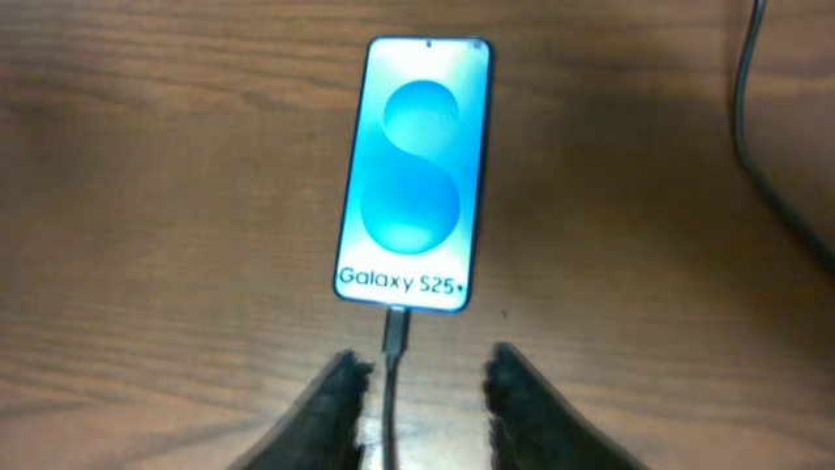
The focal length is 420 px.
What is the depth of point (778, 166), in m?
0.219
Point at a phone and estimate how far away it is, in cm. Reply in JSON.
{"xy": [410, 213], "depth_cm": 23.3}
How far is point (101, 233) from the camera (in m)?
0.262
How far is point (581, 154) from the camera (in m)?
0.233
